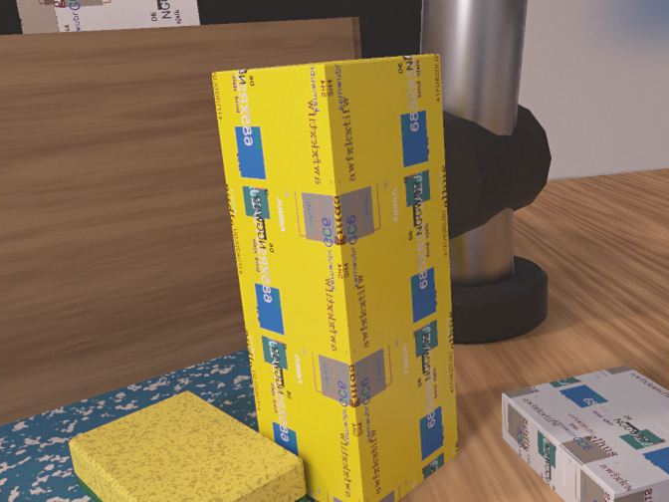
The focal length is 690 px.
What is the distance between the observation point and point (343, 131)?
0.875 ft

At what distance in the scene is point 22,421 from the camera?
438 millimetres

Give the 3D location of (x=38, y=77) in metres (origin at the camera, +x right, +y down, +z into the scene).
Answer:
(-0.172, -0.101, 0.410)

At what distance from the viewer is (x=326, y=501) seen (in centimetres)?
32.5

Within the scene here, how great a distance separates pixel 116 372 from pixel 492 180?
11.00 inches

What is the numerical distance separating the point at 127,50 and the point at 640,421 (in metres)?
0.36

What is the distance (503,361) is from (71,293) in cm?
28.2

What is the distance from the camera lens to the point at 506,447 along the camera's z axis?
0.36 m

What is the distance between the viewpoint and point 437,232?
1.045 ft

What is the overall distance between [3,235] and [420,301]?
0.26 m

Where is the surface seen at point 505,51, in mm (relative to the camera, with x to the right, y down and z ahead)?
(112, -130, 449)

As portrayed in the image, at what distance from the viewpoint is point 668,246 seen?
0.66 metres

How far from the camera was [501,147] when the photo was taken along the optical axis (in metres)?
0.46

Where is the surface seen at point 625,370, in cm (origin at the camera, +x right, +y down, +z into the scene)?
(15.7, 6.4, 37.0)

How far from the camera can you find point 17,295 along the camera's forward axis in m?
0.43

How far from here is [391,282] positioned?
299mm
